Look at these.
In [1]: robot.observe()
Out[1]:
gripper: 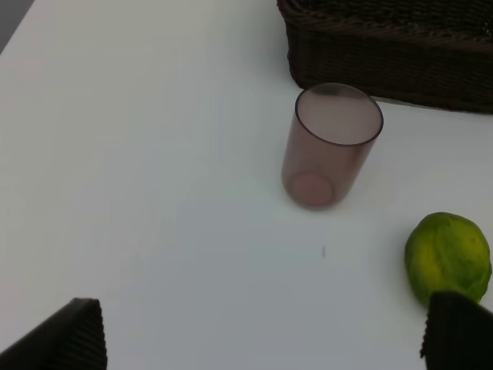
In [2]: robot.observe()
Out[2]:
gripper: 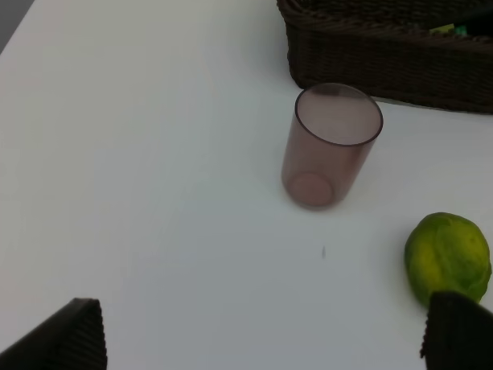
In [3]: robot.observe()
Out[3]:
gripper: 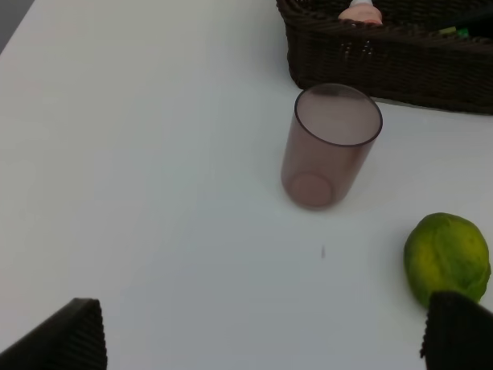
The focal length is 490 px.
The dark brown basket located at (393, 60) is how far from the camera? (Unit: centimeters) 47.4
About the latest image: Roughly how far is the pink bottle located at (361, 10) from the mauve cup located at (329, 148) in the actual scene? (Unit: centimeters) 25.1
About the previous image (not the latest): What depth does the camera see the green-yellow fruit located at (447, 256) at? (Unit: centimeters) 35.8
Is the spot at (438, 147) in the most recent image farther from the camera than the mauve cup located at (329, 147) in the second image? yes
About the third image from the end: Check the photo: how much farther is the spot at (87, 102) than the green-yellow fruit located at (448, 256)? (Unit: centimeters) 12.8
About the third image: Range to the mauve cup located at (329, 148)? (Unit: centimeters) 35.5
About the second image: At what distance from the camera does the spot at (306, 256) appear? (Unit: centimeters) 40.6
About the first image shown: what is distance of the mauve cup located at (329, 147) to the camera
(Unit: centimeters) 35.5
